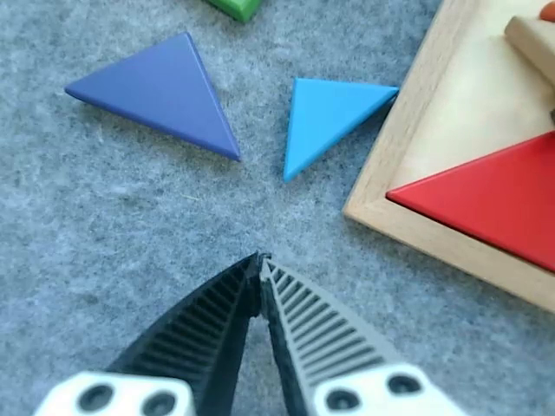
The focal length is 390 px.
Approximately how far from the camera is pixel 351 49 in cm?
13.6

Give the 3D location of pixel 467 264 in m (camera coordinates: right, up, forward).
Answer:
(0.059, -0.017, 0.121)

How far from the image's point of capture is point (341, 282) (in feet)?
0.428

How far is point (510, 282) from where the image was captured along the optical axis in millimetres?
120

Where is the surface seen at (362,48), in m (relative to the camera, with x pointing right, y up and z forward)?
(0.030, 0.055, 0.136)

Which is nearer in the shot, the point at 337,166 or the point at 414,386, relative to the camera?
the point at 414,386

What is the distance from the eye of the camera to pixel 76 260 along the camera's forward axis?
5.38 inches

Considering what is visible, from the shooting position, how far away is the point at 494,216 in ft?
0.395

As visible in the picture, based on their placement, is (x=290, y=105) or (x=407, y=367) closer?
(x=407, y=367)

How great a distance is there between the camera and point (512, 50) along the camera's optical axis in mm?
129

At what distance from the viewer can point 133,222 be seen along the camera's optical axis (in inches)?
5.37

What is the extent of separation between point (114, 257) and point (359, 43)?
11.2 cm

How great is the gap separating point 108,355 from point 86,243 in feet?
0.128

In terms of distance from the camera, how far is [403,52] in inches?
5.31

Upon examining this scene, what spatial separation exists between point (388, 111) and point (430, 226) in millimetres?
41

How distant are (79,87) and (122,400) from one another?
10.4 centimetres

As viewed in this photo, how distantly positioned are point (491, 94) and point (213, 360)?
117 millimetres

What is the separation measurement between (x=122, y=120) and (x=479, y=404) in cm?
15.2

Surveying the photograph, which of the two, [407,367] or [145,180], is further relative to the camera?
[145,180]

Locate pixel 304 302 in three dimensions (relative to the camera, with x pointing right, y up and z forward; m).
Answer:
(0.007, -0.024, 0.100)

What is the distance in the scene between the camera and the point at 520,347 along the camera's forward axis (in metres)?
0.126
